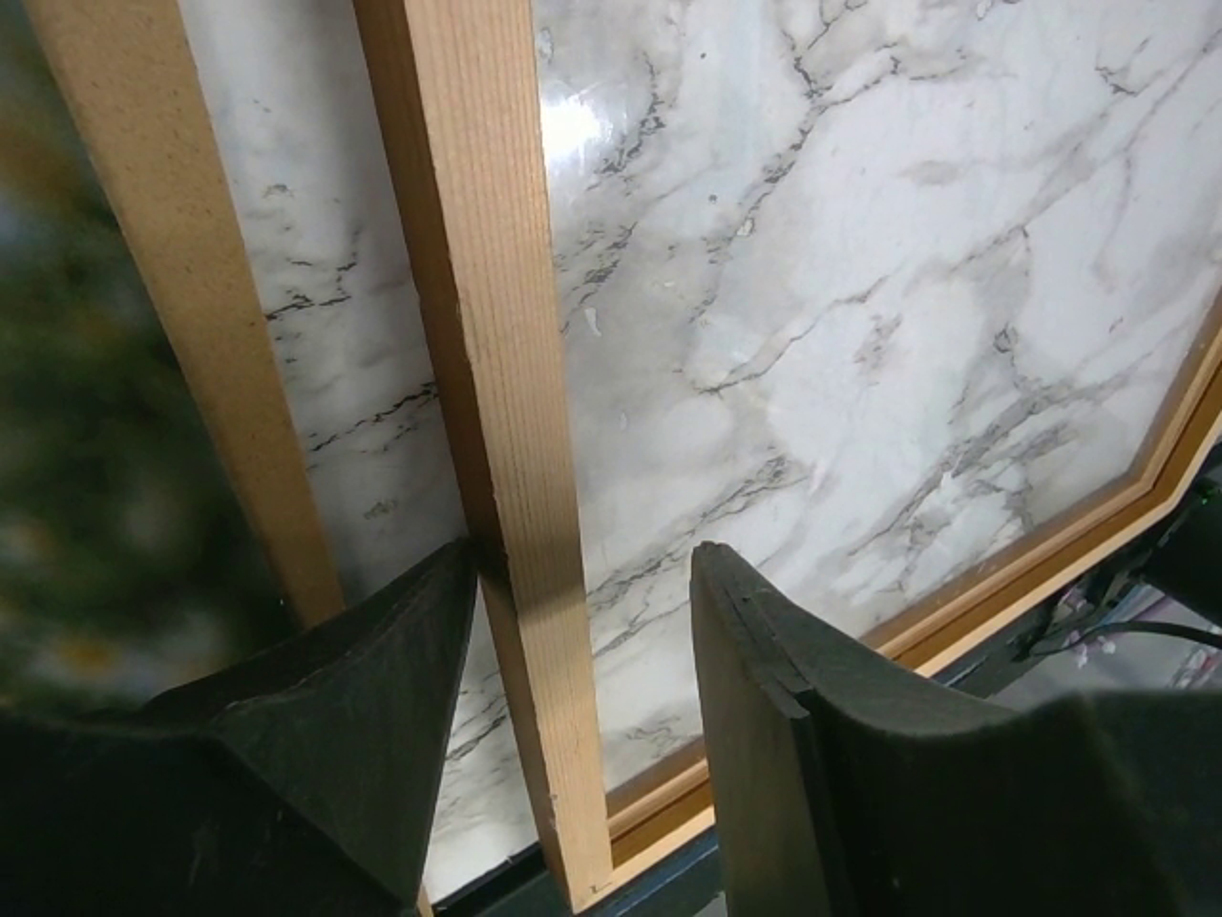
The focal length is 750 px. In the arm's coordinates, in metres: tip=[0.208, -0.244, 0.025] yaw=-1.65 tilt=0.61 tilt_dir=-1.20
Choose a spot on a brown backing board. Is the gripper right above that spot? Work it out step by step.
Brown backing board: at (121, 58)
Where the gripper would land: (584, 561)
Offset right in the image ≈ -0.049 m
Offset up in the image ≈ 0.092 m
Image right, in the arm's axes = (cos(yaw), sin(yaw)) = (cos(-1.65), sin(-1.65)) = (-0.079, -0.997)
Image up, in the arm's axes = (-sin(yaw), cos(yaw)) = (0.997, -0.079)
Move = offset right × image right + offset up × image up = -0.049 × (-0.079, -0.997) + 0.092 × (0.997, -0.079) = (0.096, 0.042) m
Goal = tip + move = (0.208, -0.244) + (0.096, 0.042) = (0.304, -0.202) m
Distance to move = √(0.096² + 0.042²) = 0.105 m
Lined up (within 0.02 m)? 0.105 ≥ 0.02, so no
